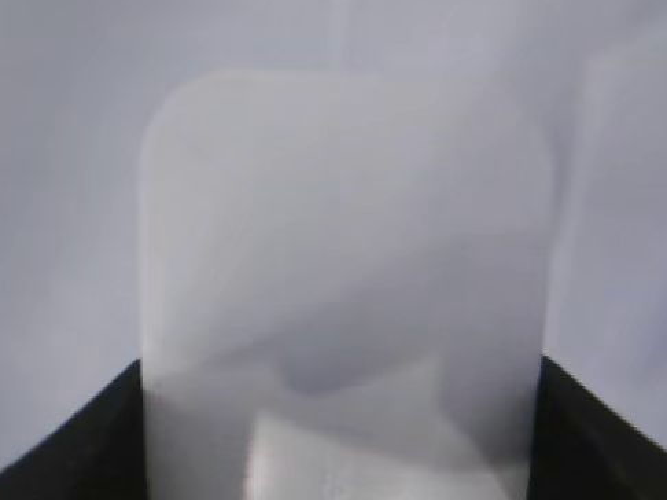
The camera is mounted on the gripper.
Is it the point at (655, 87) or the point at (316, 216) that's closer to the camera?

The point at (316, 216)

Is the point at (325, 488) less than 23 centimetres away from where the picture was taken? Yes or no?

Yes

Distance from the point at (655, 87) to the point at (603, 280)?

6.5 centimetres

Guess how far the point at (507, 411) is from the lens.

10.3 centimetres

